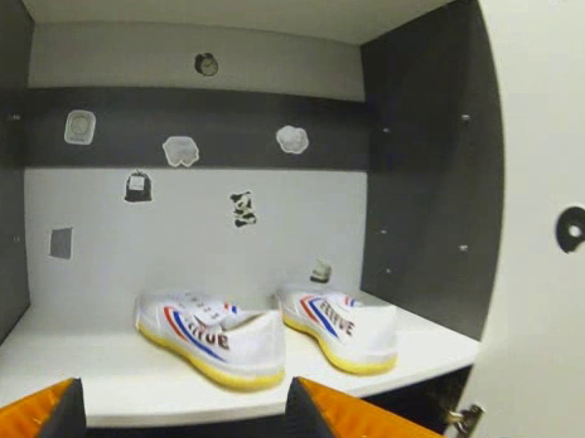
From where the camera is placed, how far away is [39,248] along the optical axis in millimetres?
451

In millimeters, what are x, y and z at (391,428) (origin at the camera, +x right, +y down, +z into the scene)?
(38, 78, 116)

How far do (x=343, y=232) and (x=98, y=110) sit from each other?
40.1cm

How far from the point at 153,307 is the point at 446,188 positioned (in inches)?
14.27

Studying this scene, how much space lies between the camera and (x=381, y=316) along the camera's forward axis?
34.2 centimetres

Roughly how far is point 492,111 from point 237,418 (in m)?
0.40

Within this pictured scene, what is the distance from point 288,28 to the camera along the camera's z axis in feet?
1.69

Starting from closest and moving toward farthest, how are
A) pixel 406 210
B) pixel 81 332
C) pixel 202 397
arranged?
pixel 202 397
pixel 81 332
pixel 406 210

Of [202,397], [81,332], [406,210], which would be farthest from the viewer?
[406,210]

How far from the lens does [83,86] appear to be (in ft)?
1.45

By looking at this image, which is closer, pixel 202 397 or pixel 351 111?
pixel 202 397

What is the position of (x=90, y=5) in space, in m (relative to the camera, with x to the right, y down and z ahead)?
(-0.227, -0.301, 0.380)

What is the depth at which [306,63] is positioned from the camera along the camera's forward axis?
0.56 meters

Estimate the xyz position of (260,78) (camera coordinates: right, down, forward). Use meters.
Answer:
(-0.037, -0.222, 0.532)

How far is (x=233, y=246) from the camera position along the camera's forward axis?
1.819ft

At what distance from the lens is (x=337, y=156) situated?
59.2cm

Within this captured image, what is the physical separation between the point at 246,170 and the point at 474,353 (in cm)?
38.8

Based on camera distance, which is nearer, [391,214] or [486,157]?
[486,157]

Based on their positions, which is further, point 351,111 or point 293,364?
point 351,111

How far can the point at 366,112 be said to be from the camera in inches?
23.59

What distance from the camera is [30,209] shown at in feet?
1.44

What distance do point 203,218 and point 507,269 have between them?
0.38 meters

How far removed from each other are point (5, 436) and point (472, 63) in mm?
499
